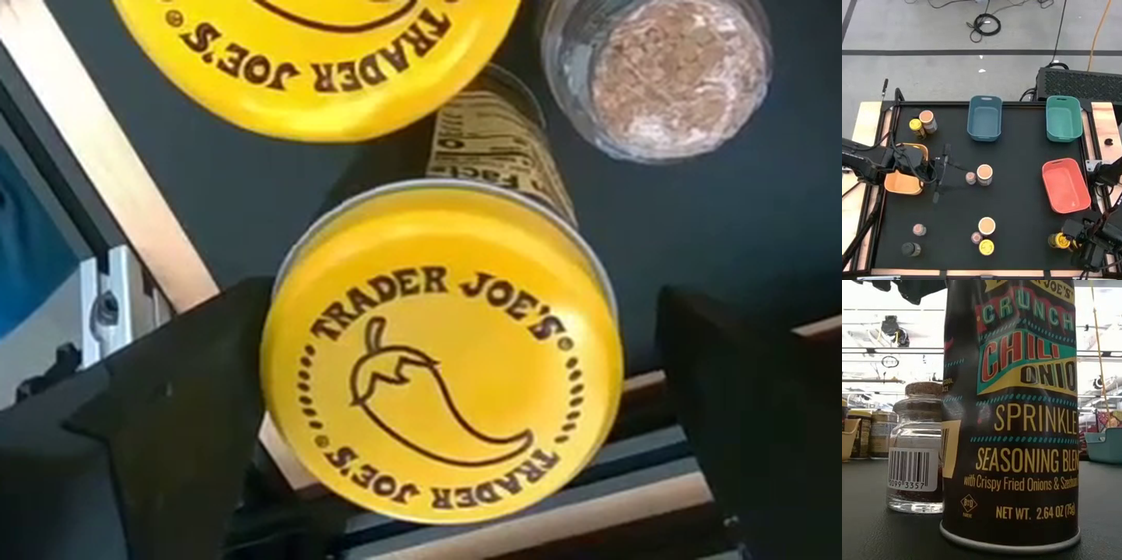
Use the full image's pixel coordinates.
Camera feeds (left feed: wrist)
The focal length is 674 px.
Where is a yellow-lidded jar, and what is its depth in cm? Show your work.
Pixel: (440, 358)
Edges: (262, 350), (621, 350)
Size in pixels = 621 - 262 = 359 px
True size ≈ 4.6 cm
Depth = focal length × true size / size in pixels = 674 × 4.6 / 359 = 8.6 cm
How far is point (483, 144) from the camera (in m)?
0.110
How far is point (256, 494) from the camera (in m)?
0.243
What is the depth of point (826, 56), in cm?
17.0
